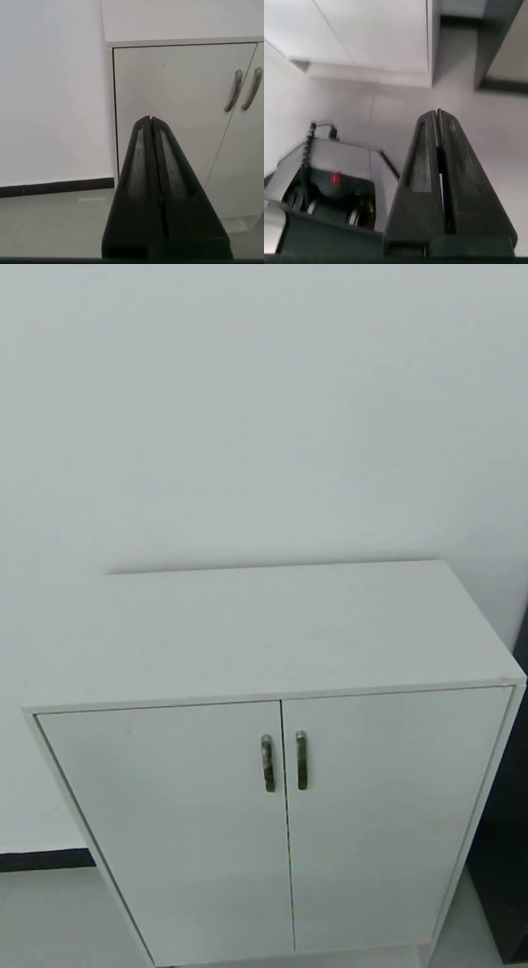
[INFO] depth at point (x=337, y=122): 958 millimetres
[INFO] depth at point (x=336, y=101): 951 millimetres
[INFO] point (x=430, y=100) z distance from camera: 897 millimetres
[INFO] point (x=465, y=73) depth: 890 millimetres
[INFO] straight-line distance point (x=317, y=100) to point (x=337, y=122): 119 millimetres
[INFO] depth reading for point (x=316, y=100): 965 millimetres
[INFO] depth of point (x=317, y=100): 964 millimetres
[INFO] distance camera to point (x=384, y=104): 920 millimetres
